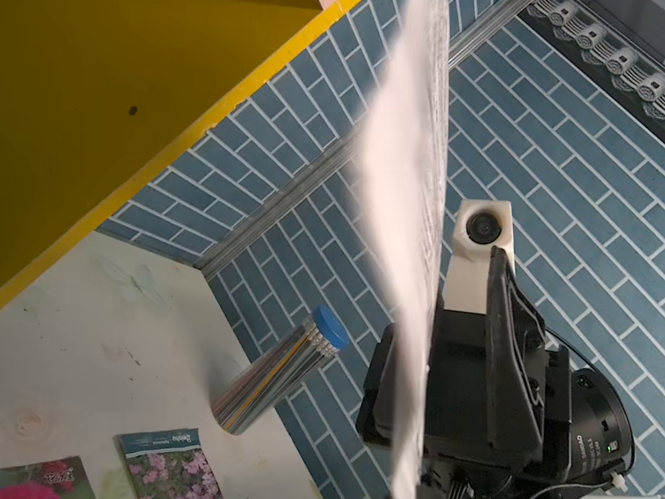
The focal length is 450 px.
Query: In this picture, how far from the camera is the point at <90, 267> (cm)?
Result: 65.1 cm from the camera.
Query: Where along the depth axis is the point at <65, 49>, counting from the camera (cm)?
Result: About 31.9 cm from the camera.
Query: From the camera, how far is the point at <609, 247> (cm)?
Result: Maybe 69.9 cm.
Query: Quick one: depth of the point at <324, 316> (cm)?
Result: It's roughly 63.5 cm from the lens.
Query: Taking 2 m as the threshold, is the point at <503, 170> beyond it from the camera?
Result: no
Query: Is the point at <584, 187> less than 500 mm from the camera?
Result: no
